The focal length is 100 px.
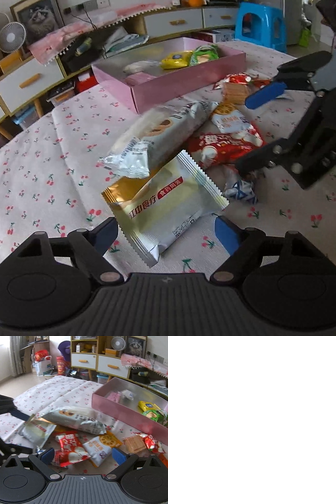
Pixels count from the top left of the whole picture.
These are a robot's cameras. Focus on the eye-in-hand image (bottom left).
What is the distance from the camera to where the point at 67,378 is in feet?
1.500

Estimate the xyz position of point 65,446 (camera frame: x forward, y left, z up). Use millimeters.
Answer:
(152, 30, -44)

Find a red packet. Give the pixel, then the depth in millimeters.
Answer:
(69, 447), 153 millimeters

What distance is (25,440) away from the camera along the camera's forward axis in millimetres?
186

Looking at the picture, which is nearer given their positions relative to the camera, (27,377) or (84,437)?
(84,437)

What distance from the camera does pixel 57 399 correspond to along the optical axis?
308 mm

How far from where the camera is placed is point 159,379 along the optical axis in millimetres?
755

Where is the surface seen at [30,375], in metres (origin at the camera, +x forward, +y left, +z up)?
(1.755, 1.177, 1.018)

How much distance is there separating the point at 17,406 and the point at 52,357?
5.750 feet

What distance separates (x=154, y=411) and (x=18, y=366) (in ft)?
8.626

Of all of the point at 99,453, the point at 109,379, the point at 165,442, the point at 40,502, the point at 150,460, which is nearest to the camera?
the point at 40,502

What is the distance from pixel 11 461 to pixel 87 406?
23.8cm

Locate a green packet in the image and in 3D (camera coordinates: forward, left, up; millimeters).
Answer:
(159, 416), at (189, -191, 12)

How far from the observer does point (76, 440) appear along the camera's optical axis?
0.556ft

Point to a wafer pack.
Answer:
(135, 443)

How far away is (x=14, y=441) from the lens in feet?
0.595

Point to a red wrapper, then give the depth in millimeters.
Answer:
[151, 442], 161 millimeters

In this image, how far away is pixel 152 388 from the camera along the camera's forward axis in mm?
781

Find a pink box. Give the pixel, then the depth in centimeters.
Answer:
(128, 416), 21.6 centimeters

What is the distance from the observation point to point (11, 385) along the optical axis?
145.3cm

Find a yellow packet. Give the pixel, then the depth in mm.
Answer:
(148,405), 261 mm

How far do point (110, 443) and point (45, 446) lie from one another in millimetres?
127

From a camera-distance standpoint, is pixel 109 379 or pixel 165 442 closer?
pixel 165 442
